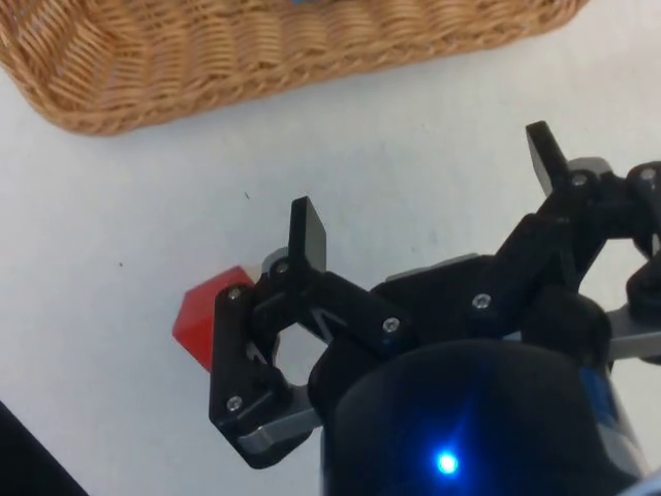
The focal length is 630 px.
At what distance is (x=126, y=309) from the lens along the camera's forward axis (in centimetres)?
48.8

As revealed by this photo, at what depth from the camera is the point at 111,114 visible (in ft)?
1.098

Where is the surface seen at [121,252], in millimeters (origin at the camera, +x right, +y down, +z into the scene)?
(-153, -5, 458)

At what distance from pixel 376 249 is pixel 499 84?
139 millimetres

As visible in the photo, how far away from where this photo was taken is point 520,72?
0.375 m

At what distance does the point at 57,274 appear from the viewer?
18.52 inches

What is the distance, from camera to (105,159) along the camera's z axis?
0.416 metres

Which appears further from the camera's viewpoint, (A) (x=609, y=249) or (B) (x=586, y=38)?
(A) (x=609, y=249)

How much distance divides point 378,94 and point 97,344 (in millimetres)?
303

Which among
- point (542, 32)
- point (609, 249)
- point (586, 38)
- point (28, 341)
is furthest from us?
point (28, 341)

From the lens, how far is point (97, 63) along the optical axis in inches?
13.90

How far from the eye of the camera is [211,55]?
0.337 m

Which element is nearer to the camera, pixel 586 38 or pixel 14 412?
pixel 586 38

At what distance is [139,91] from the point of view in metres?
0.341

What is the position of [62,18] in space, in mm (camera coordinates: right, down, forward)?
(-145, -129, 340)

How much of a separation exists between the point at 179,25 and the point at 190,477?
0.426 metres

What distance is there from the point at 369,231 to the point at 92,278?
21.0 cm

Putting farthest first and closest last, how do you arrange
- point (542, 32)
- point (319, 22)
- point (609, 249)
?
point (609, 249) → point (319, 22) → point (542, 32)

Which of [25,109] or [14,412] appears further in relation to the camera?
[14,412]

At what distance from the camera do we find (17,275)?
47.2cm

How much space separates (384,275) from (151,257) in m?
0.171

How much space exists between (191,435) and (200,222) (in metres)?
0.228

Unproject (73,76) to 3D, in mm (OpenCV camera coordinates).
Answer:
(-140, -98, 342)
